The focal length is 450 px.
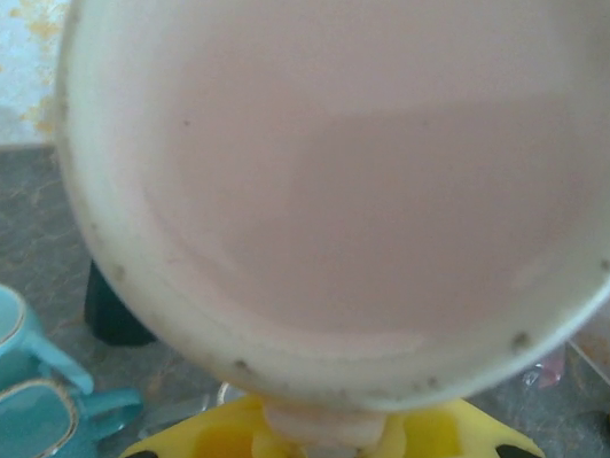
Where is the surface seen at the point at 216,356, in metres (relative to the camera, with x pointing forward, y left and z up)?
(0.050, 0.010, -0.014)

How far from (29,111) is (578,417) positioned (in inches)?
30.71

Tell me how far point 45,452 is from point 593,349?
776 millimetres

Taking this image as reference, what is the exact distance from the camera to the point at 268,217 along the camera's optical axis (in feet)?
0.186

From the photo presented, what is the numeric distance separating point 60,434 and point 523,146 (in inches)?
12.21

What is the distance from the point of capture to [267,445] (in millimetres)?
66

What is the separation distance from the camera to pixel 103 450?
0.367m

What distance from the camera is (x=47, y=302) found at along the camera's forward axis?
0.435m

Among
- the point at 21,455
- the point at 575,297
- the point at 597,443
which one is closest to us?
the point at 575,297

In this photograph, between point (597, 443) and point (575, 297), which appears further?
point (597, 443)

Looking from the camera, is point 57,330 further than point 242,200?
Yes

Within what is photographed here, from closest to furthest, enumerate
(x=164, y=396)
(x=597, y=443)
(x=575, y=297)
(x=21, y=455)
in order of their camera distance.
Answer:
(x=575, y=297), (x=21, y=455), (x=164, y=396), (x=597, y=443)

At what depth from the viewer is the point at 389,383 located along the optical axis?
0.049m

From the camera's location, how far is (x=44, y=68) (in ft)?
1.682

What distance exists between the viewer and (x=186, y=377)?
43.0cm

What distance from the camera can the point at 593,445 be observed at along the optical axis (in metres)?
0.542

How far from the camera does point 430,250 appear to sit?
55 millimetres

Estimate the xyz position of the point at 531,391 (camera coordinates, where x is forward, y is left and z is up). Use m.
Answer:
(0.568, -0.292, -0.210)

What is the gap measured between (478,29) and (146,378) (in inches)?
16.93

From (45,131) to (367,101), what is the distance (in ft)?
2.018

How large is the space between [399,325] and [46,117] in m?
0.614

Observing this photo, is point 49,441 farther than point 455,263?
Yes

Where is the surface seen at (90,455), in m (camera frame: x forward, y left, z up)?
(0.310, 0.146, -0.154)
